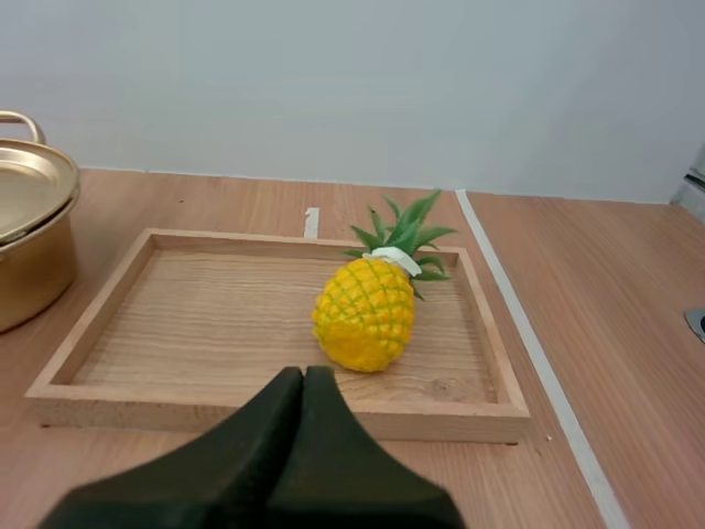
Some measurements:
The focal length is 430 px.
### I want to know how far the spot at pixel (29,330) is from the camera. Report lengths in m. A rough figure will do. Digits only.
0.28

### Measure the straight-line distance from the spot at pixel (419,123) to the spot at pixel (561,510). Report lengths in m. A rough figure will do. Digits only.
0.36

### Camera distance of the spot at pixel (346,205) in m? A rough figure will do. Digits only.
0.44

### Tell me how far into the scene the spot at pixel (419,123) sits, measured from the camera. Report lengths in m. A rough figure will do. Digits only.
0.44

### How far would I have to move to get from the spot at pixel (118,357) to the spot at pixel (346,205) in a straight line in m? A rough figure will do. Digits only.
0.26

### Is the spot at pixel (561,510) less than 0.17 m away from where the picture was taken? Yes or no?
no

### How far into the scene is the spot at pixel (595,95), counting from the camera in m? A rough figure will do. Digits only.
0.43

